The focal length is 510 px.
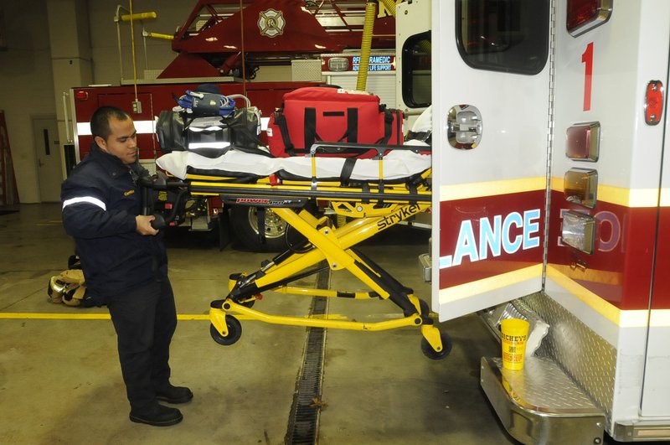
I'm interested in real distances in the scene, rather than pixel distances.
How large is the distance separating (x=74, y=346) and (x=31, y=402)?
84 cm

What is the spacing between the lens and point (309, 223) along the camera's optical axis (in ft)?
10.3

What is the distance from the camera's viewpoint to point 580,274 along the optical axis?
1980mm

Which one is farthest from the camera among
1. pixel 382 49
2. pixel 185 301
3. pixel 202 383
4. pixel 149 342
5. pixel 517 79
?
pixel 382 49

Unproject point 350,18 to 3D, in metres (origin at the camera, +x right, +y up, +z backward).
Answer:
(0.22, 2.94, -7.29)

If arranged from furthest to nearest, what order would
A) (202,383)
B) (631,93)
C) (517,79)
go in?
(202,383) → (517,79) → (631,93)

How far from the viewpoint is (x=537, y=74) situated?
214cm

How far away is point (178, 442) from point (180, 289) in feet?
9.20

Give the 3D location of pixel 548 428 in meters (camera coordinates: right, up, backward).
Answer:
(0.78, -0.75, -1.85)

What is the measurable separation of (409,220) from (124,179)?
264 cm

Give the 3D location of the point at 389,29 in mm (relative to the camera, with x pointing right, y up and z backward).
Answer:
(754, 2646, -6969)

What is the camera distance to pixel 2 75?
43.4 ft

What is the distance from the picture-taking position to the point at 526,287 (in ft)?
7.49

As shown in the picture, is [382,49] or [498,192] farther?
[382,49]

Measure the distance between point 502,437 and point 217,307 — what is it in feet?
6.10

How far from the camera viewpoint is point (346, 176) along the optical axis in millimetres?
2684

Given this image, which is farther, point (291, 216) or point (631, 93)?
point (291, 216)

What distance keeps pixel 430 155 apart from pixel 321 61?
4248 millimetres

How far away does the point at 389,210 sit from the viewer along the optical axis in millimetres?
3080

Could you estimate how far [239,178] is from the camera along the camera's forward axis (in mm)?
2805

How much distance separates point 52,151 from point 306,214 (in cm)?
1275

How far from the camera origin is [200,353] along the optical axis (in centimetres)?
371

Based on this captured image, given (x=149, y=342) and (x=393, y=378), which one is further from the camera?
(x=393, y=378)
